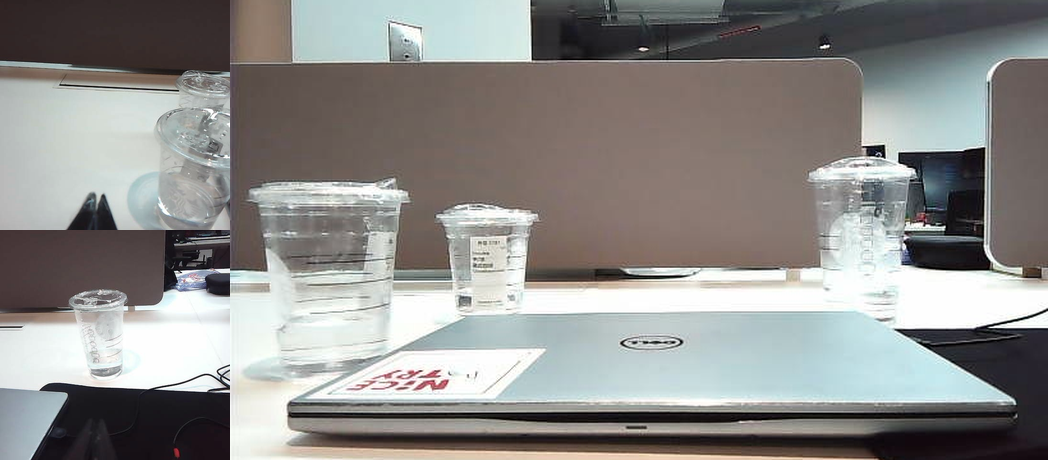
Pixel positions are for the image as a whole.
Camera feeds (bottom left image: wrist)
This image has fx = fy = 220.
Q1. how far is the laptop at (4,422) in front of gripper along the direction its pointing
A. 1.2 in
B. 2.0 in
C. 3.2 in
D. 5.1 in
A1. D

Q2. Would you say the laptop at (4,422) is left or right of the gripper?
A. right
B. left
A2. B

